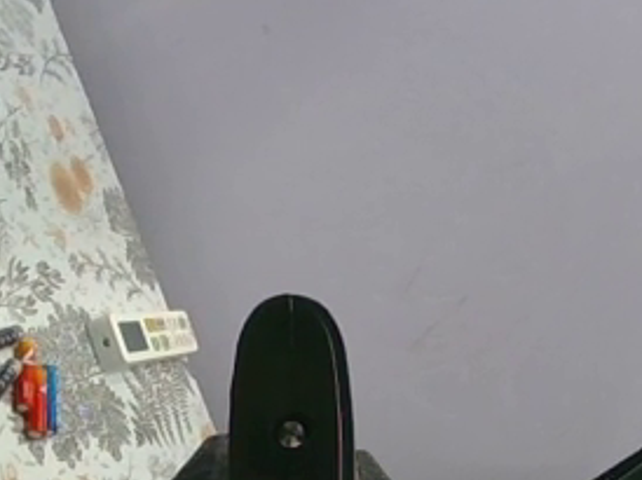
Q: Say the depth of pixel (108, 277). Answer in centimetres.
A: The depth is 67.2 centimetres.
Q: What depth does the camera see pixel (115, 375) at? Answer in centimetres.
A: Maybe 61.5 centimetres.
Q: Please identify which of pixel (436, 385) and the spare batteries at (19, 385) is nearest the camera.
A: That would be the spare batteries at (19, 385).
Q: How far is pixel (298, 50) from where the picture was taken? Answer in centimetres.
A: Maybe 79.4 centimetres.
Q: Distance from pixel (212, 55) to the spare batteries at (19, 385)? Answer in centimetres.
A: Estimated: 40.1 centimetres.
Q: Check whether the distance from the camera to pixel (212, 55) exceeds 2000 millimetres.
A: no
